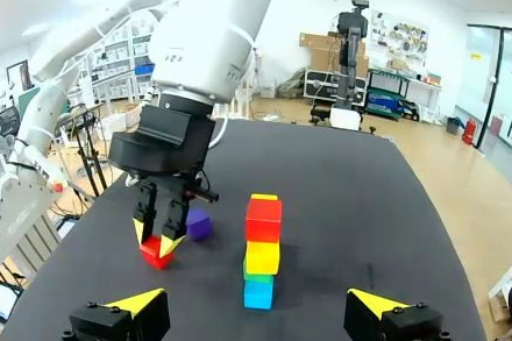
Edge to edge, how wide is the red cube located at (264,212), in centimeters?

approximately 3.0cm

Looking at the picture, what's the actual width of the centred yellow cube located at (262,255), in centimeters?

approximately 3.2cm

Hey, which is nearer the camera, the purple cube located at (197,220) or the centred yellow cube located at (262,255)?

the centred yellow cube

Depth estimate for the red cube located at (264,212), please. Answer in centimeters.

approximately 22.0cm

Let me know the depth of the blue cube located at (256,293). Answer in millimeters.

approximately 254mm

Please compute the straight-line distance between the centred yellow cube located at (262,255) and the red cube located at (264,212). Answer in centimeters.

approximately 4.1cm

